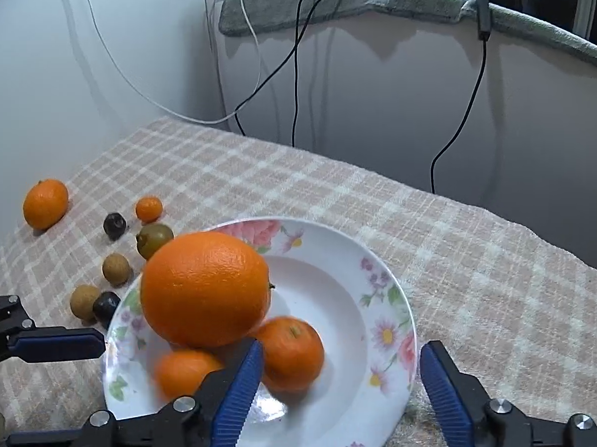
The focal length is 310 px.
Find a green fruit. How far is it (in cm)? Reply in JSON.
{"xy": [153, 236], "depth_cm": 20.7}
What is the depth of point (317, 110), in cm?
46.1
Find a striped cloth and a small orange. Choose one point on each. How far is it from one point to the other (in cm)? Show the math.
Striped cloth: pixel (553, 337), depth ≈ 18.0 cm
Small orange: pixel (291, 342), depth ≈ 14.3 cm
Difference across the image ≈ 18.1 cm
Depth difference = 18.0 - 14.3 = 3.7 cm
Total distance = √(difference across the image² + depth difference²) = √(18.1² + 3.7²) = 18.5 cm
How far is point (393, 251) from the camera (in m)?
0.232
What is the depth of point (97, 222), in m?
0.259
